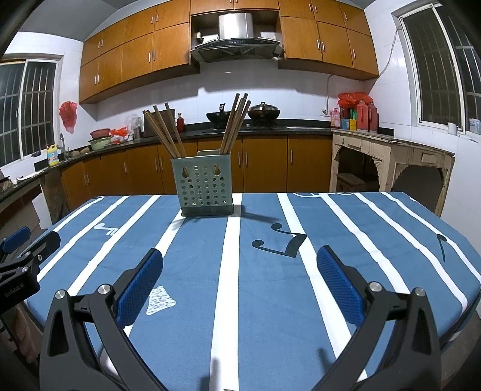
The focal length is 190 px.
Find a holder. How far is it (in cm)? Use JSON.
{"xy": [203, 177], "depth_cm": 40.9}
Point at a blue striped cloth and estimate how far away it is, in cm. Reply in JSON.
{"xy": [241, 310], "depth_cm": 20.3}
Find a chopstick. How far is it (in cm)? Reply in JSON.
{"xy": [229, 121], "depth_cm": 35.0}
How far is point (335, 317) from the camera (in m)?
0.172
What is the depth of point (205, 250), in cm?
32.2
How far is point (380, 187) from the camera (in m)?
0.797
